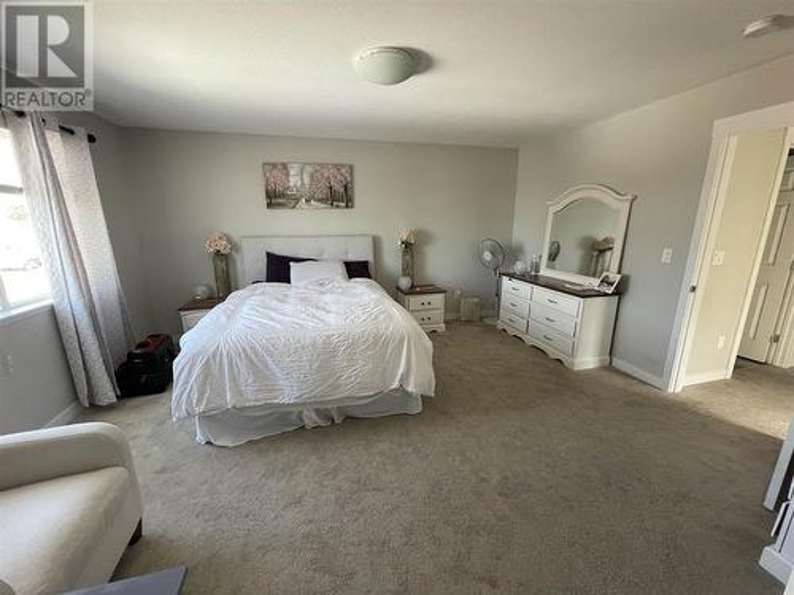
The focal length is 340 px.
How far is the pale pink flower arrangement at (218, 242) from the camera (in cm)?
363.7
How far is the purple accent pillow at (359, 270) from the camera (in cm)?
398.8
